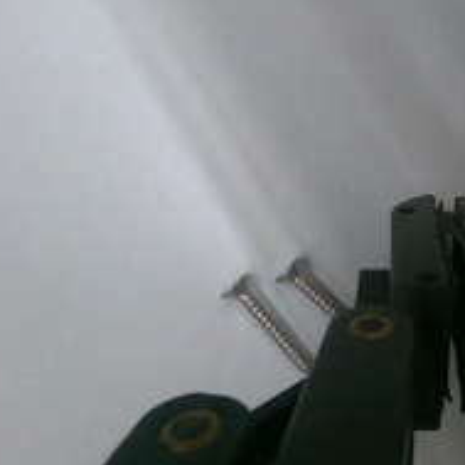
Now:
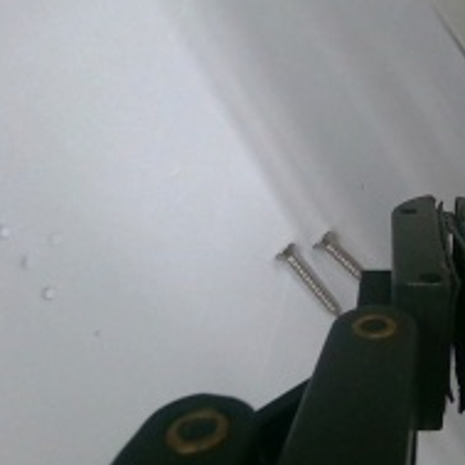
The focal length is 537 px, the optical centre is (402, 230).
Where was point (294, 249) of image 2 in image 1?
[249, 283]
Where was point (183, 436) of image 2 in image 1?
on the gripper
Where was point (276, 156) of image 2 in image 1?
[223, 150]
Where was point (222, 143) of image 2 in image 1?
[147, 133]
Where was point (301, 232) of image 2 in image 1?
[260, 258]
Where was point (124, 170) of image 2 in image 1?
[10, 173]
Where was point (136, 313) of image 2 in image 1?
[36, 373]
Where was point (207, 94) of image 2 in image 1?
[124, 63]
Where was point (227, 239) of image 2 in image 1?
[158, 269]
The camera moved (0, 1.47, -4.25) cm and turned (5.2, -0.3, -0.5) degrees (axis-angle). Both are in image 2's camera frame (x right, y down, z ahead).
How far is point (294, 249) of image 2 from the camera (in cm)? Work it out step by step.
Same point in image 1: (249, 283)
Lens distortion: small
Corrected for the turn = (249, 283) rotated by (-5.2, 0.3, 0.5) degrees = (249, 331)
Shift in y = 331 - 249 = 82 px
Pixels from centre = 331 - 230 = 101 px
Depth = (focal length * move down - pixels from centre * move ahead) / shift = (537 * 1.47 - 101 * (-4.25)) / 82 = (789.39 - (-429.25)) / 82 = 1218.64 / 82 = 14.9 cm
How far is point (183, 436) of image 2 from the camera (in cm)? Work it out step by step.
Same point in image 1: it moves with the camera, so can't triangulate
Depth: about 5.6 cm
